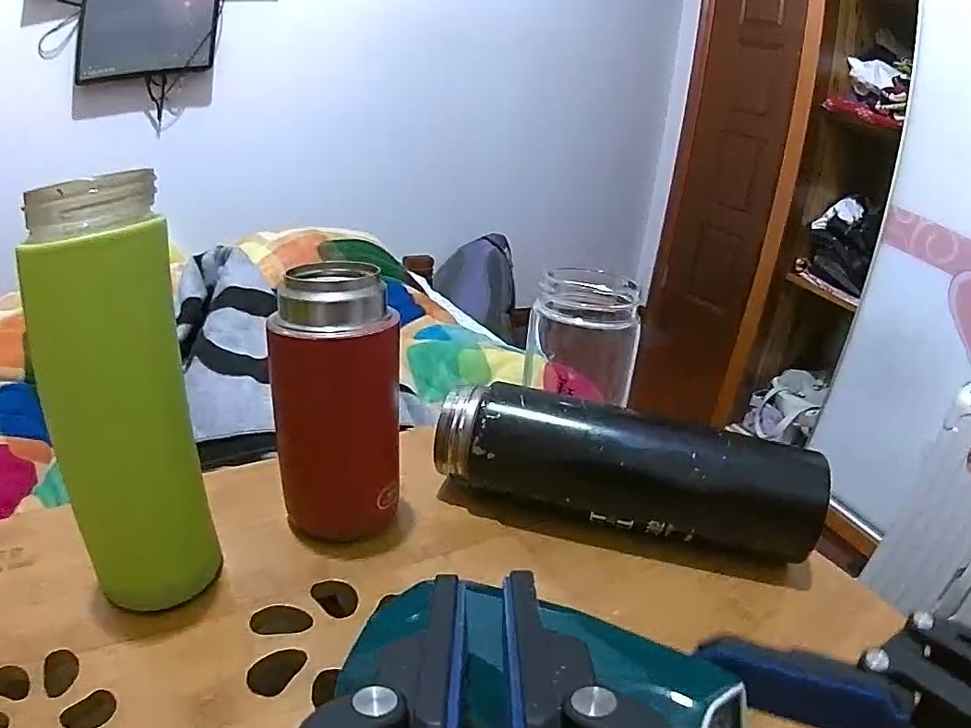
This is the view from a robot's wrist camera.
### If the image were wrongly displayed as its mirror image, which way would one look from the black flask to find the red thermos, right or left?
right

### In pixel coordinates where y counts downward from the top row, which of the red thermos or the cup has the smaller y value?
the red thermos

### With only leftward moves allowed in the camera's view, which of the black flask or the red thermos should be moved to close the gap between them?
the black flask

### Does nudging the cup on its left side, as the camera sees it, move it closer or farther, relative to the tall green bottle at <119, 407>?
farther

### A helper must lay a rope straight from the camera to one object. Which requires the longest rope, the tall green bottle at <119, 407> or the black flask?
the black flask

### To push the tall green bottle at <119, 407> off the farther of the photo's left and right edges, which side of it do I poke, right or left?
left

